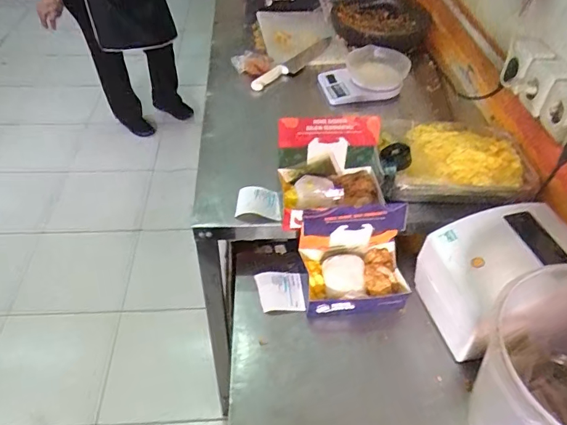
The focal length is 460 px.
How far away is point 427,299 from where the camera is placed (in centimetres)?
75.9

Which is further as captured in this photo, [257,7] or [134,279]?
[134,279]

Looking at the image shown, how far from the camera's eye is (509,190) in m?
0.795

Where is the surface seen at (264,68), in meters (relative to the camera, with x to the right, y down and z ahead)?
(-0.049, -0.362, 1.158)

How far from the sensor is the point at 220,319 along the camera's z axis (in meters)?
1.090

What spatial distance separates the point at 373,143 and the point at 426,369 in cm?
38.3

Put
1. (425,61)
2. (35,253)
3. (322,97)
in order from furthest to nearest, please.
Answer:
(35,253), (425,61), (322,97)

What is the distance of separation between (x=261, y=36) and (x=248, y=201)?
0.667m

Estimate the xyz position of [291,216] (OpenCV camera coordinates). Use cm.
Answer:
(1.4, 0.7, 77.0)

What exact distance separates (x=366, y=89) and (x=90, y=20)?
145.4 centimetres

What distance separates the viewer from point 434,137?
0.887 m

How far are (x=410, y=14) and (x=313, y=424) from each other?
1066mm

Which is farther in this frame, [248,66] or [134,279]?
[134,279]

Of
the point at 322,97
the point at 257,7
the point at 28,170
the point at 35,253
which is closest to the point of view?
the point at 322,97

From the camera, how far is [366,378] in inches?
28.76

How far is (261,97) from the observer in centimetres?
112.5

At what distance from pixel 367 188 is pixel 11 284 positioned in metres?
1.777

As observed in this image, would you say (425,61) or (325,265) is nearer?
(325,265)

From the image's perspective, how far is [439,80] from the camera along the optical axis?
3.903ft

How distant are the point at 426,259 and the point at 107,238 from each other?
1.507 m

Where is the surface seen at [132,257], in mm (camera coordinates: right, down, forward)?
(-634, 188, 1939)

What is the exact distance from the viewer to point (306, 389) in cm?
70.8

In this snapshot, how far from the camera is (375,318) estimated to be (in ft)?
2.620
